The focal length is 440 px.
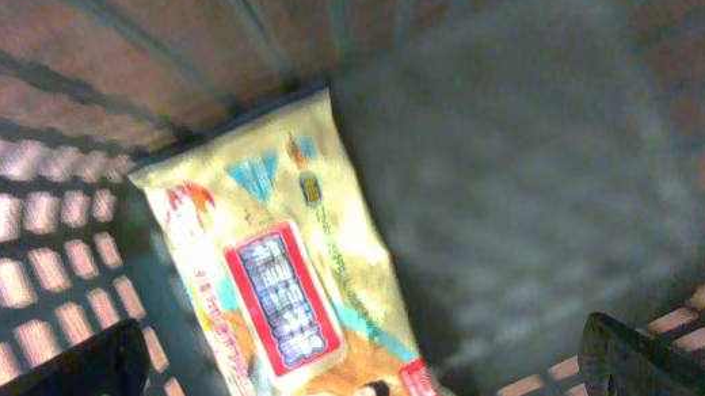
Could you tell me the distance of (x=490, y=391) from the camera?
27.5cm

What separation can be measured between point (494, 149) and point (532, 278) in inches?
3.57

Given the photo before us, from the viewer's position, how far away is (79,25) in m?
0.133

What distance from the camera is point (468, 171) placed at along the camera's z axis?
28.6cm

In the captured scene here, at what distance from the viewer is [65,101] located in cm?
17.2

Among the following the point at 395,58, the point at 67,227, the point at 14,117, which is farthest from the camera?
the point at 395,58

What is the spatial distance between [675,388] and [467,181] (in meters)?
0.226

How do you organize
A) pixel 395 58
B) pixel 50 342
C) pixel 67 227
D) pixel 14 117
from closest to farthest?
pixel 14 117, pixel 50 342, pixel 67 227, pixel 395 58

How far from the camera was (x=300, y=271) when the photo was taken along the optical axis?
26.5cm

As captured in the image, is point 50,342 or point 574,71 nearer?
point 50,342

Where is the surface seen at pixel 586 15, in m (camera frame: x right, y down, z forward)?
(0.152, -0.118, 0.275)

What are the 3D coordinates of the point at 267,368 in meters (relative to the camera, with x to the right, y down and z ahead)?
(-0.049, 0.099, 0.260)

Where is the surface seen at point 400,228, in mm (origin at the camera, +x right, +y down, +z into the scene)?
(32, 20, 286)

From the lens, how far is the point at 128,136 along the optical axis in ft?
0.759

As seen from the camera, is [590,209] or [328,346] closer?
[328,346]

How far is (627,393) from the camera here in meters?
0.078

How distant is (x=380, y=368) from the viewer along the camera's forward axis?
0.856 feet

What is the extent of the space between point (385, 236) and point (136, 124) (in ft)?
0.515

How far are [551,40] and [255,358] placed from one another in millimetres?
270

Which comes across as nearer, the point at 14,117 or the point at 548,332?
the point at 14,117

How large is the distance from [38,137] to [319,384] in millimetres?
190

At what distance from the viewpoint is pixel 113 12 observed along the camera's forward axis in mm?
133

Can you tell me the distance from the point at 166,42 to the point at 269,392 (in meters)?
0.197
